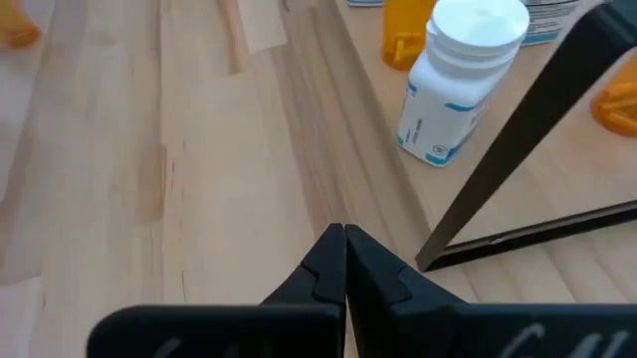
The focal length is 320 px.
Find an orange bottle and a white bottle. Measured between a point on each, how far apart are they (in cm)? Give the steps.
Orange bottle: pixel (396, 48), depth ≈ 23.2 cm
White bottle: pixel (476, 29), depth ≈ 13.3 cm
Difference in the image plane ≈ 3.4 cm
Depth difference = 23.2 - 13.3 = 9.9 cm
Distance = √(difference in the image plane² + depth difference²) = √(3.4² + 9.9²) = 10.5 cm
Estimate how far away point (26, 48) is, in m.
0.375
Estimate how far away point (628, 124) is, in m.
0.191
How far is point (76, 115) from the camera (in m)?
0.314
